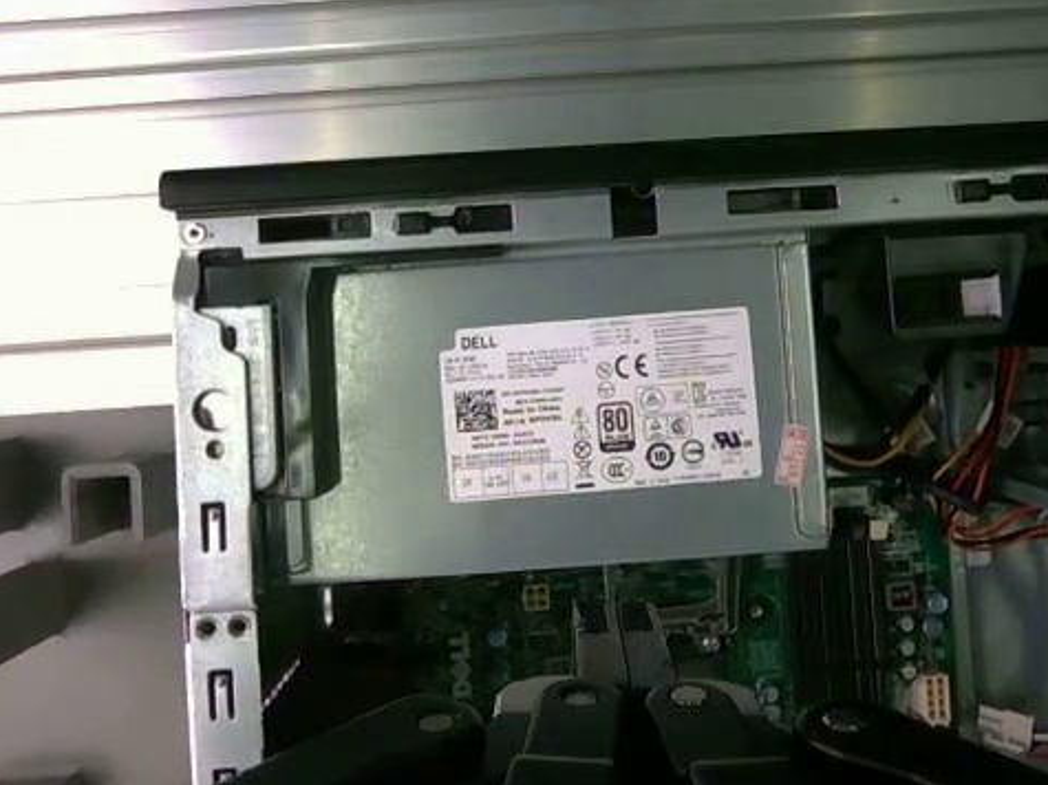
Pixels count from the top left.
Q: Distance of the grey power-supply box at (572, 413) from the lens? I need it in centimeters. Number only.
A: 21.5
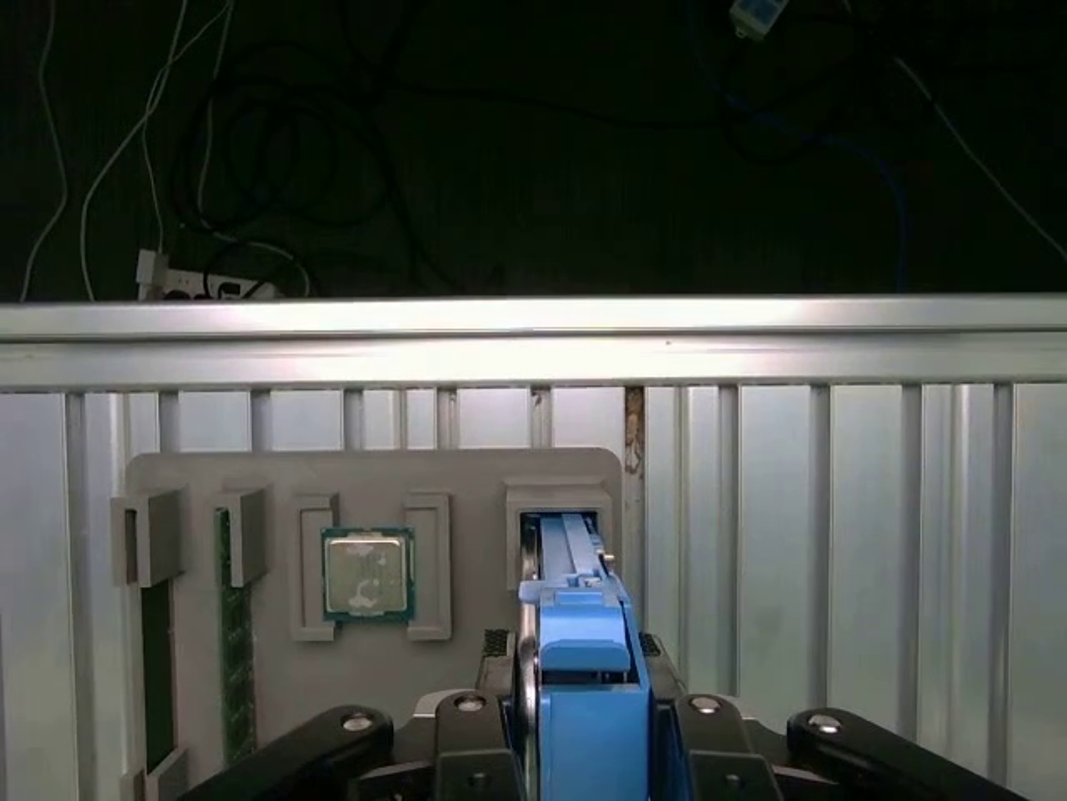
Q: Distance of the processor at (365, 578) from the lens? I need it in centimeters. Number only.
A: 26.1
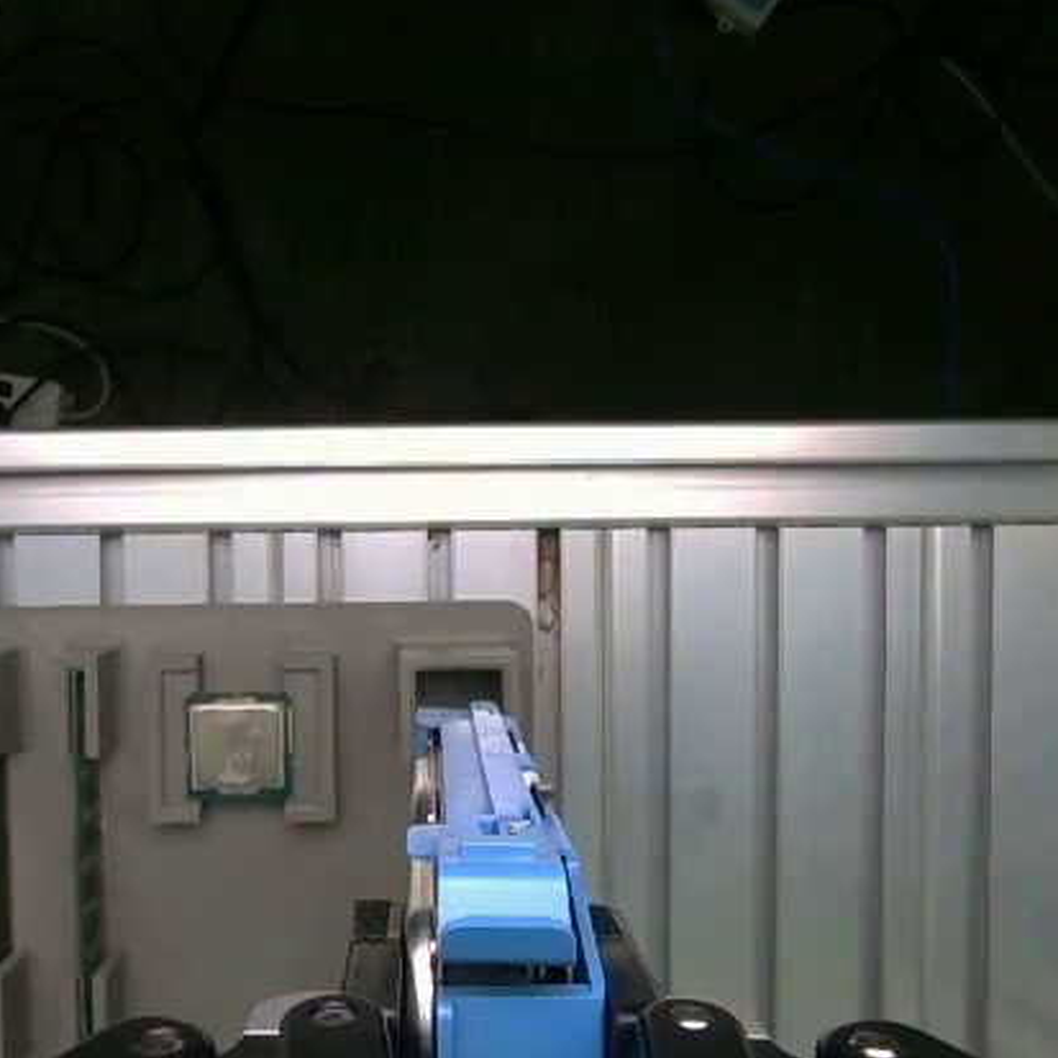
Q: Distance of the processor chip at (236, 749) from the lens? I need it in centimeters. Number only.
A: 35.0
